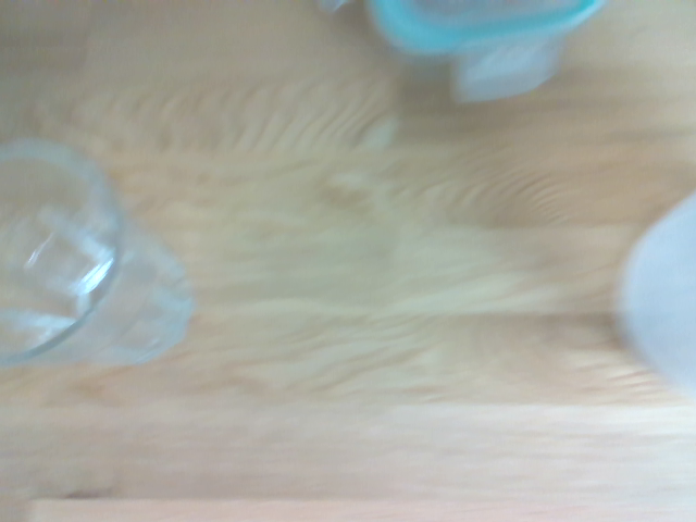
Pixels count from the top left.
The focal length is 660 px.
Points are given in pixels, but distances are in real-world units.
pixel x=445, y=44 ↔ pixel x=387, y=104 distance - 68 mm.
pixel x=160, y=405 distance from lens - 379 mm.
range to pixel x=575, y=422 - 363 mm.
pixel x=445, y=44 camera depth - 342 mm.
